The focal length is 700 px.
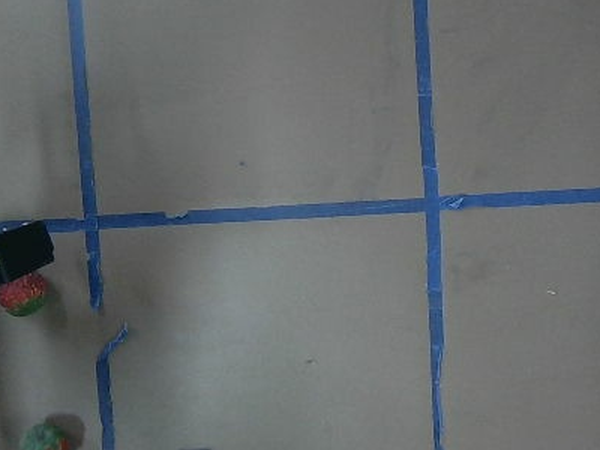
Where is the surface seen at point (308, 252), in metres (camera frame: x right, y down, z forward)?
(0.006, 0.020, 0.499)

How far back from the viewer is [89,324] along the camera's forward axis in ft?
1.724

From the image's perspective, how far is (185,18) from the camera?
49.3 centimetres

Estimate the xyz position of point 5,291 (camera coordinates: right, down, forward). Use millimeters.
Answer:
(-204, 46, 508)

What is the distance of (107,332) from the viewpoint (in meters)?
0.524

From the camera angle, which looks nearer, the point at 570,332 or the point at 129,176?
the point at 570,332

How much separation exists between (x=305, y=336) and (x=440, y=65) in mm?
214

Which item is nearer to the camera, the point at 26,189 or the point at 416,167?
the point at 416,167

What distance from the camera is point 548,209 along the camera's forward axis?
472mm

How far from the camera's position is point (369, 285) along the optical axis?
49.5cm

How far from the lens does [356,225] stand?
492 millimetres

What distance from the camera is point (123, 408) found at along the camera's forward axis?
529mm

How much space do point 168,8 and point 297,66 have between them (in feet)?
0.324

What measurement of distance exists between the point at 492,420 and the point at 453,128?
211 millimetres

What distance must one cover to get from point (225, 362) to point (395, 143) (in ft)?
0.655

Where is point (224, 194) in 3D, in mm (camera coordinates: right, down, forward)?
(-53, -22, 502)

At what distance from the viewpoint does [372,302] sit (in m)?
0.496

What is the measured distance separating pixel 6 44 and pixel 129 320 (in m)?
0.214

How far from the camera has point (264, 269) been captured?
0.504 m

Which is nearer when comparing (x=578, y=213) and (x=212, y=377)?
(x=578, y=213)

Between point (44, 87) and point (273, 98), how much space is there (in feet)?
0.537
